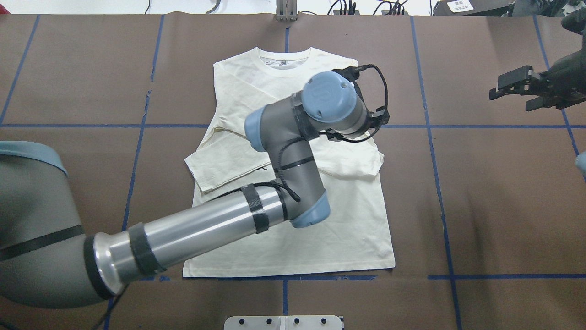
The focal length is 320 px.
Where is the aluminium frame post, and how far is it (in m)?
(286, 10), 0.991 m
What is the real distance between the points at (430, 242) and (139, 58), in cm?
97.8
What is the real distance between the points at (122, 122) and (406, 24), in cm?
91.3
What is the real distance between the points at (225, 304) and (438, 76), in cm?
86.9
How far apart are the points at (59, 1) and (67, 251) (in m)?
1.22
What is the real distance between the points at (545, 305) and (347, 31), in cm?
90.1
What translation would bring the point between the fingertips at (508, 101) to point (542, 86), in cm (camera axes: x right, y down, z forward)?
-0.4, -0.7, -9.4
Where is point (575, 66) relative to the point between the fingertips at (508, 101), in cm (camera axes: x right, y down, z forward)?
-0.2, -2.3, -15.7
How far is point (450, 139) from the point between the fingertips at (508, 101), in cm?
24.4
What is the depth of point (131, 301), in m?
0.73
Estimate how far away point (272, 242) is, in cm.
78.8
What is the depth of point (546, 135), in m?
0.90
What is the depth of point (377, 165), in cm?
84.8
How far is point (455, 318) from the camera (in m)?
0.73
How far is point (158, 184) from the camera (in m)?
0.83
